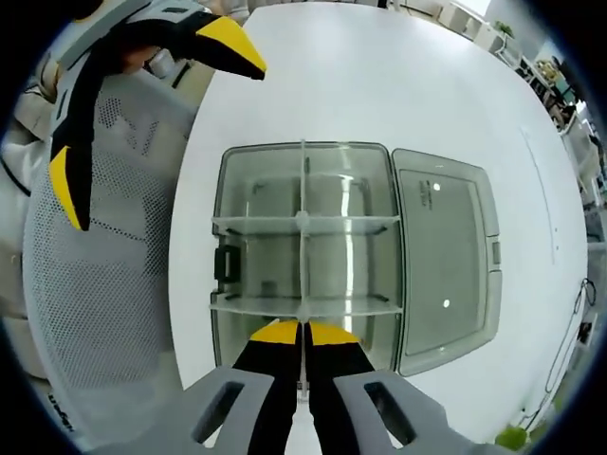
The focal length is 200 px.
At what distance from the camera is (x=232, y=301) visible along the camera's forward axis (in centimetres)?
12.3

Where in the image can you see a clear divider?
[303,185]

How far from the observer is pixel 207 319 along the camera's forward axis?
0.153m

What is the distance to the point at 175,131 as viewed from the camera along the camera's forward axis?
0.631 feet

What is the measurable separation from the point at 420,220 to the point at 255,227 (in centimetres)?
11.8

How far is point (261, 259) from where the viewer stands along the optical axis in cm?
15.9

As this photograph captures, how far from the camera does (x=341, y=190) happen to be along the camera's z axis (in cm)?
16.4

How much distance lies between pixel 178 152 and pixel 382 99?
0.841 ft

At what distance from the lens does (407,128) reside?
17.5 cm

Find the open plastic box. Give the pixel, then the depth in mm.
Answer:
[217,204], 121 mm

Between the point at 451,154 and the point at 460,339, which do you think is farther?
the point at 451,154

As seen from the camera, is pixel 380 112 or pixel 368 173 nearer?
pixel 368 173

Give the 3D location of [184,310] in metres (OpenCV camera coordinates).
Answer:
(-0.113, 0.075, 0.156)

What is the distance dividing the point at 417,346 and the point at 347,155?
0.147 meters

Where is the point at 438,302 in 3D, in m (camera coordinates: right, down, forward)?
(0.099, 0.052, 0.118)

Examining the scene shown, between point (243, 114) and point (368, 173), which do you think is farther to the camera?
point (243, 114)

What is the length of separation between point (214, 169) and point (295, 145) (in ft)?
0.323

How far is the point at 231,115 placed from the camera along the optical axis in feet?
0.630

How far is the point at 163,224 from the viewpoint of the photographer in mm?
197
